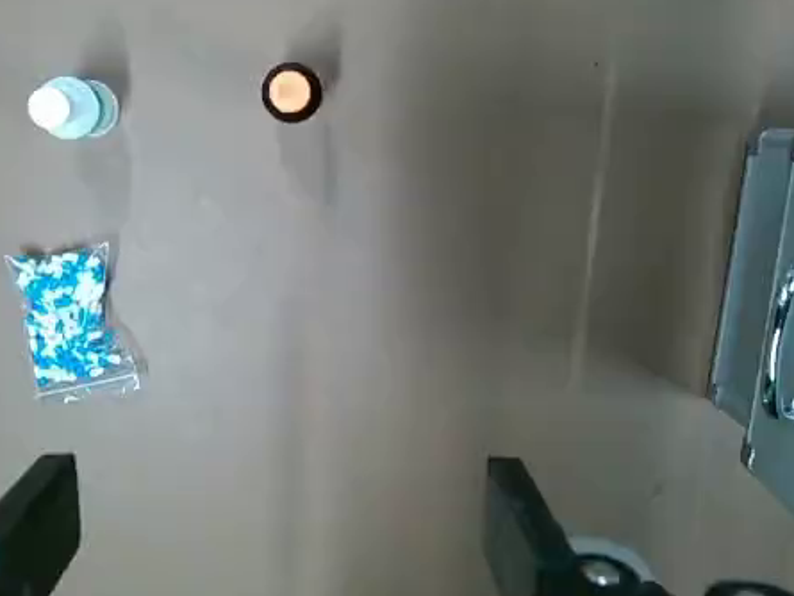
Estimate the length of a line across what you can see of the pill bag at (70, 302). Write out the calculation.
Actual size ~ 13.0 cm
Endpoints: (59, 251), (91, 392)
Size in pixels = sqrt((91 - 59)**2 + (392 - 251)**2) = 145 px
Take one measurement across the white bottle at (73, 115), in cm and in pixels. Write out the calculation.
Actual size ~ 4.4 cm
Endpoints: (73, 77), (73, 138)
Size in pixels = 138 - 77 = 61 px
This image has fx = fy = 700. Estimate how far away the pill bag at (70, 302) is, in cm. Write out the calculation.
Distance from the camera = focal length * actual size / size in pixels = 700 * 13.0 / 145 = 62.8 cm
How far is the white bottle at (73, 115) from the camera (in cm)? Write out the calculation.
Distance from the camera = focal length * actual size / size in pixels = 700 * 4.4 / 61 = 50.5 cm
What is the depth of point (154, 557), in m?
0.65
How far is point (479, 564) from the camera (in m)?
0.65
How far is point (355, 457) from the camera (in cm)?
63.4
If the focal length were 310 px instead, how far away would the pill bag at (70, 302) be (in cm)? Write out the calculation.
Distance from the camera = focal length * actual size / size in pixels = 310 * 13.0 / 145 = 27.8 cm
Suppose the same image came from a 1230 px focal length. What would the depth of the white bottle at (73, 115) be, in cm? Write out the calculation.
Distance from the camera = focal length * actual size / size in pixels = 1230 * 4.4 / 61 = 88.7 cm
